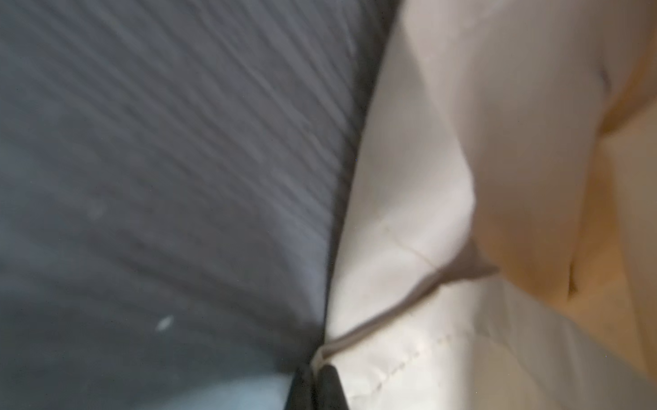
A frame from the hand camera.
Question: How far is point x=233, y=337 from where the picture was taken?
Answer: About 3.1 in

Question: How far is point x=243, y=20 from where the picture was taken?
Answer: About 2.1 in

Question: How far is point x=161, y=385 from where the picture was taken?
Answer: About 2.7 in

Question: How far is point x=198, y=315 from where the picture was taken?
Answer: About 2.7 in

Question: How far is point x=344, y=233 from where the picture was taken?
Answer: About 3.5 in

